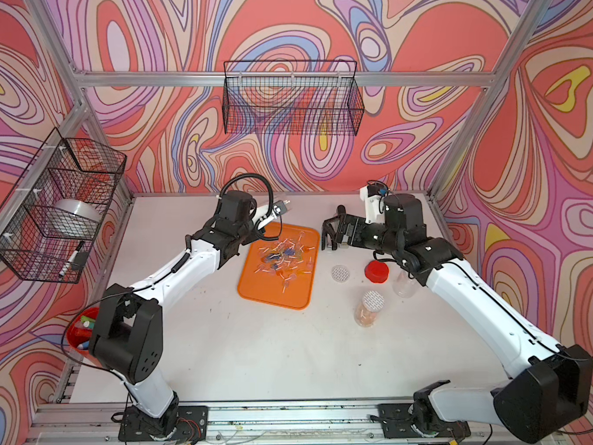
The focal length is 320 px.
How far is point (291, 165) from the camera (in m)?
1.18
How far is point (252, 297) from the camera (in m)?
0.95
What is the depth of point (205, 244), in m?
0.62
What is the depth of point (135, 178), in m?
1.20
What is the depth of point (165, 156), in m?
1.14
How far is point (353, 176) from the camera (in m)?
1.20
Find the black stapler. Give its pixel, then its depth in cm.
(326, 243), 105.8 cm
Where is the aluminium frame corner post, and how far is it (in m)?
(469, 125), 1.021 m
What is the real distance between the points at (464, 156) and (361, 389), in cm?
82.6
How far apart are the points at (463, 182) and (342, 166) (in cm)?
41.0
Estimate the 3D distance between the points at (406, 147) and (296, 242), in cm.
51.4
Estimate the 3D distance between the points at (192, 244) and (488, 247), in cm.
89.2
